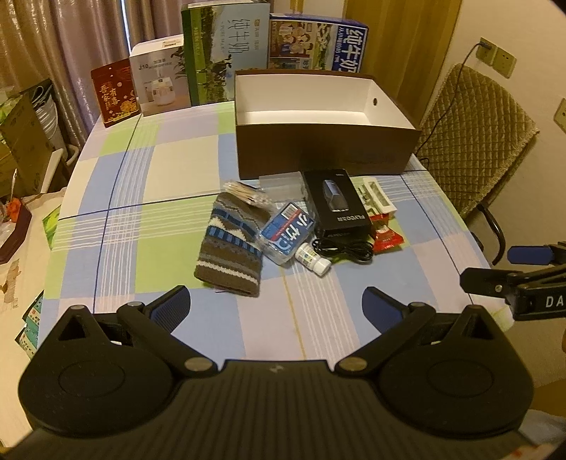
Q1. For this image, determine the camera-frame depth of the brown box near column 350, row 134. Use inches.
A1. Close to 16.2 inches.

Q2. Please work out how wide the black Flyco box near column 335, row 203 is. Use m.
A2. I'd estimate 0.084 meters.

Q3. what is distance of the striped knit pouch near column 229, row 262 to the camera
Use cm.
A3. I'd estimate 33.5 centimeters.

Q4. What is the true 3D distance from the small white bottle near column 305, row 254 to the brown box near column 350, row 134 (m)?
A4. Close to 0.216 meters.

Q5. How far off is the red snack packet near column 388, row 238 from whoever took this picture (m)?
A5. 0.382 meters, roughly.

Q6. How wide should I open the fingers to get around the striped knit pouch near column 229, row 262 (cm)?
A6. I'd say 8.1 centimeters.

